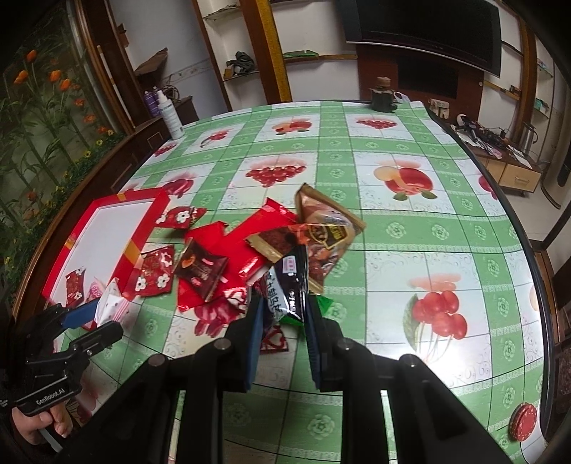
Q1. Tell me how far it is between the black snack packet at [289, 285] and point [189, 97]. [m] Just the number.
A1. 1.857

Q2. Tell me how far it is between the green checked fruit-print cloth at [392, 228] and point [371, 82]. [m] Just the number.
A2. 1.483

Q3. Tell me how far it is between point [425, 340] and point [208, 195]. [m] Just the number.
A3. 0.343

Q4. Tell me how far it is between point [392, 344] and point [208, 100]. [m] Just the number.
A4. 1.870

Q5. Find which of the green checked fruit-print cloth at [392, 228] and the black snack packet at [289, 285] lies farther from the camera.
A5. green checked fruit-print cloth

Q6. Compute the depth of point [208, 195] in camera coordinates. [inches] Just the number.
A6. 12.9

